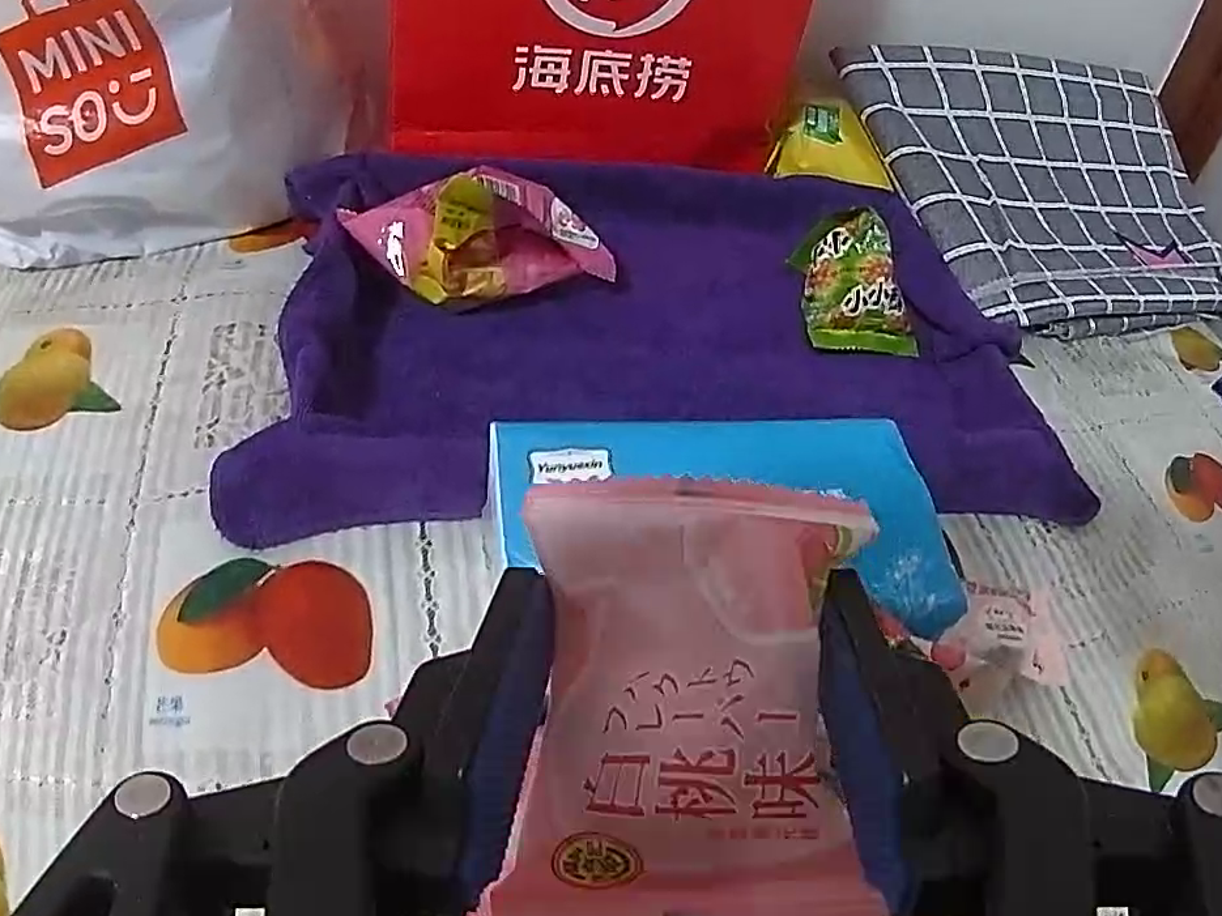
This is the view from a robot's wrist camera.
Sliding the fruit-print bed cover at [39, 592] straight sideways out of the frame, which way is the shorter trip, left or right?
left
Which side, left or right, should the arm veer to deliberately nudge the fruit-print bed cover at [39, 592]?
left
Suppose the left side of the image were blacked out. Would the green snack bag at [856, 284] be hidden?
no
